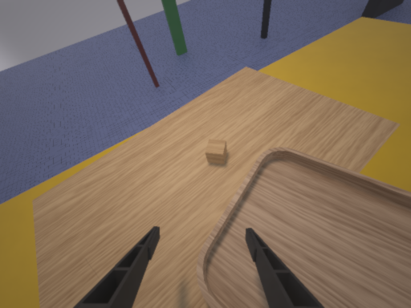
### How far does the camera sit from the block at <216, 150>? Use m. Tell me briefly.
The block at <216, 150> lies at roughly 0.247 metres from the camera.

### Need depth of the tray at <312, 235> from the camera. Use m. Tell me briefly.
Seen from the camera, the tray at <312, 235> lies at a depth of 0.186 metres.

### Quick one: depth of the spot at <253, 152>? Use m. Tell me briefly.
In camera coordinates, the spot at <253, 152> has a depth of 0.268 metres.

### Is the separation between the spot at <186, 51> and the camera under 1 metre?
no

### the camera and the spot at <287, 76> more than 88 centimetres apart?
no

